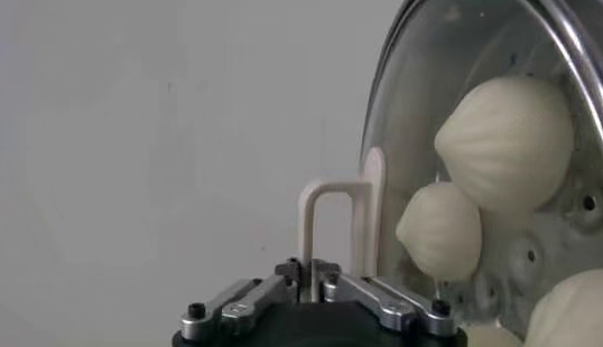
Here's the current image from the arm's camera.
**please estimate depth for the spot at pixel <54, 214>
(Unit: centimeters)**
The camera is 49.7 cm from the spot at pixel <54, 214>.

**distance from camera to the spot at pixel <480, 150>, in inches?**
About 7.9 in.

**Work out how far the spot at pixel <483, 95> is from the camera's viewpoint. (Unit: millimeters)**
Somewhere near 210 mm.

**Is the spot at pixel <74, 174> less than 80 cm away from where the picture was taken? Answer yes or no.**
Yes.

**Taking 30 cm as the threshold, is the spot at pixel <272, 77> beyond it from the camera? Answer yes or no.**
Yes.

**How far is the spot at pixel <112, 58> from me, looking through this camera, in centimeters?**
Estimated at 48.3 cm.

